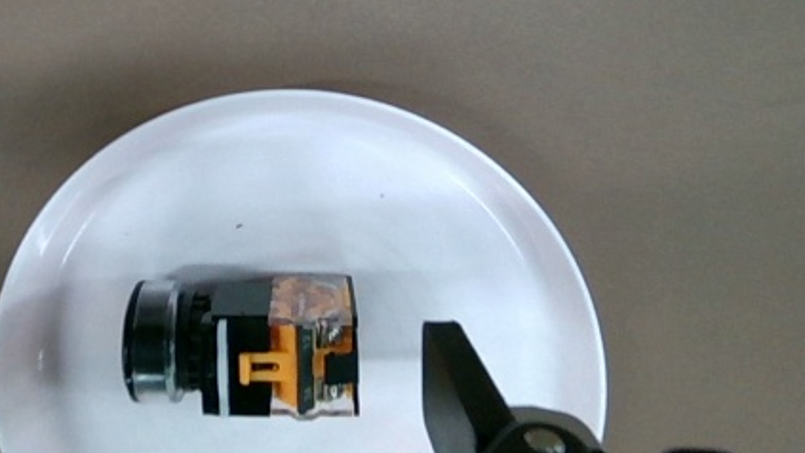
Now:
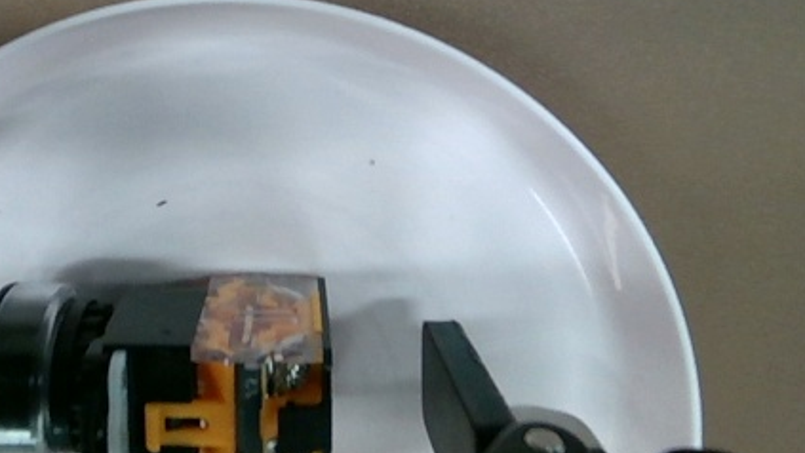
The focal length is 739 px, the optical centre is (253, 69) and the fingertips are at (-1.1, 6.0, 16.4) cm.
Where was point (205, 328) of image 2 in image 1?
[275, 306]
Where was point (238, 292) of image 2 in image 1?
[293, 285]
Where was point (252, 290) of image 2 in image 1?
[302, 284]
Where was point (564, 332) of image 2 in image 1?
[518, 312]
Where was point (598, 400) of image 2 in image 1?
[542, 358]
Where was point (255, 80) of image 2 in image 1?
[302, 142]
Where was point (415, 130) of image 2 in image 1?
[411, 175]
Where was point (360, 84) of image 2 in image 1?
[373, 144]
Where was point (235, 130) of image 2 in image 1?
[288, 176]
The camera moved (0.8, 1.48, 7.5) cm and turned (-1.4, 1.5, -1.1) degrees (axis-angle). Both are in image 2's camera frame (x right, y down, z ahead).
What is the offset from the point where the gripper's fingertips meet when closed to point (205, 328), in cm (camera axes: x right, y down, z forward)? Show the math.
Same point in image 1: (275, 306)
Lens distortion: small
With the camera's turn undone = (275, 306) rotated by (1.4, -1.5, 1.1) degrees = (251, 286)
Disparity in x = 251 - 205 = 46 px
Pixels from centre = 251 - 253 = -2 px
Depth = (focal length * move right - pixels from centre * move ahead) / disparity = (739 * 0.8 - (-2) * 7.5) / 46 = (591.2 - (-15)) / 46 = 606.2 / 46 = 13.2 cm
Right of the camera = (x - centre x) * depth / focal length = (205 - 253) * 13.2 / 739 = -0.9 cm
Down from the camera = (y - centre y) * depth / focal length = (328 - 69) * 13.2 / 739 = 4.6 cm
From the fingertips = (right, down, depth) - fingertips = (-0.9, 4.6, 13.2) - (-1.1, 6.0, 16.4) = (0.2, -1.4, -3.2) cm
Would the fingertips close on that exact spot? maybe
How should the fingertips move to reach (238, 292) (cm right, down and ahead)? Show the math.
Same point in image 1: (293, 285)
Lens distortion: small
With the camera's turn undone = (293, 285) rotated by (1.4, -1.5, 1.1) degrees = (269, 266)
Disparity in x = 269 - 238 = 31 px
Pixels from centre = 269 - 253 = 16 px
Depth = (focal length * move right - pixels from centre * move ahead) / disparity = (739 * 0.8 - 16 * 7.5) / 31 = (591.2 - 120) / 31 = 471.2 / 31 = 15.2 cm
Right of the camera = (x - centre x) * depth / focal length = (238 - 253) * 15.2 / 739 = -0.3 cm
Down from the camera = (y - centre y) * depth / focal length = (292 - 69) * 15.2 / 739 = 4.6 cm
From the fingertips = (right, down, depth) - fingertips = (-0.3, 4.6, 15.2) - (-1.1, 6.0, 16.4) = (0.8, -1.4, -1.2) cm
Would the fingertips close on that exact spot? maybe
